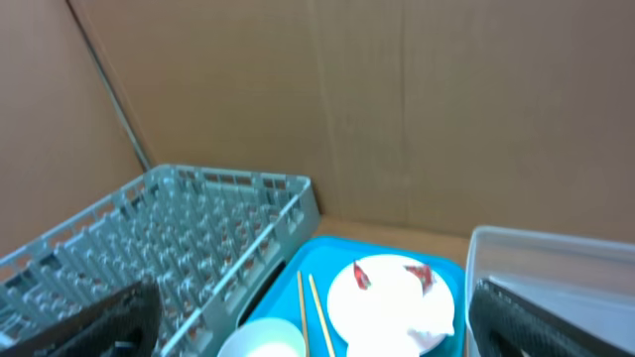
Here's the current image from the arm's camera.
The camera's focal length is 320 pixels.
### What distance is the surface at (169,215) from the camera at? Measure in centimetres.
79.5 cm.

### The surface at (582,234) vs the surface at (137,318): is the first one nearer the camera? (Y/N)
N.

### Looking at this photo, what's the depth of the surface at (33,287)? Measure in centimetres.
62.9 cm.

### Measure the surface at (169,215) to the surface at (33,287), straight line. Measure in centimetres.
28.3 cm.

### Using depth, how far is the surface at (373,202) from the surface at (137,318)? Measure in centimetres.
60.9 cm.

### whats closer to the camera the surface at (360,134) or the surface at (384,325)
The surface at (384,325).

### How far is the surface at (373,202) from where the picture was taken? Measure in centimetres.
66.7 cm.

### Find the real distance, not the image one, between the surface at (582,234) and the surface at (360,134). Measure in centimetres.
39.3 cm.

